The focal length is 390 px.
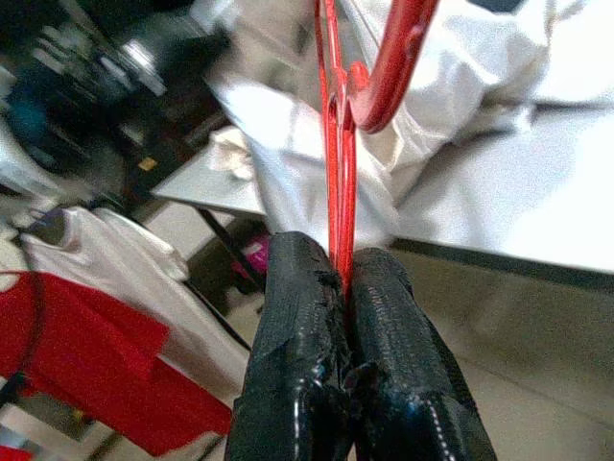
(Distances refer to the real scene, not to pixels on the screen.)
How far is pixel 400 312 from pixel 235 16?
0.564ft

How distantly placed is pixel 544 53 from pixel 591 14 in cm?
3.6

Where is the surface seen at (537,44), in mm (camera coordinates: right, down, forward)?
(173, -136, 285)

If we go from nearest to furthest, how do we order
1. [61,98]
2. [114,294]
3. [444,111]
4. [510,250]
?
[61,98] < [510,250] < [444,111] < [114,294]

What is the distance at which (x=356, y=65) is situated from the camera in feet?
0.259

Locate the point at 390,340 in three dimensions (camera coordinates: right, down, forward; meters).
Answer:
(0.013, 0.018, 0.061)

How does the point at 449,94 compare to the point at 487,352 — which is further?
the point at 487,352

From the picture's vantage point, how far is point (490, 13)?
274mm

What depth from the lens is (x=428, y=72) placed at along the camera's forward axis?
0.265m

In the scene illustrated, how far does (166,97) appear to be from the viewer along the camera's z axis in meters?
0.187

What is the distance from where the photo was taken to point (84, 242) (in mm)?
730

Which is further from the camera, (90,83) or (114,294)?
(114,294)

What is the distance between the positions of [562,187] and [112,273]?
0.768m

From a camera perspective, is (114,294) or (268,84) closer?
(268,84)

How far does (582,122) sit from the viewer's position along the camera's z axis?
10.87 inches

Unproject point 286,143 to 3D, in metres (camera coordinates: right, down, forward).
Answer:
(-0.010, -0.044, 0.203)

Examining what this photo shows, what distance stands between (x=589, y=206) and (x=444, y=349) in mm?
214

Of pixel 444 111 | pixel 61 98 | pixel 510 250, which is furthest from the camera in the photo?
pixel 444 111

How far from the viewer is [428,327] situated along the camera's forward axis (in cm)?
6.5

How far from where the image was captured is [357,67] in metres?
0.078

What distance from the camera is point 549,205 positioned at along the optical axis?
23.8cm

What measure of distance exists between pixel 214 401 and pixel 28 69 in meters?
0.931

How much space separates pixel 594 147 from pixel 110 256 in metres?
0.769
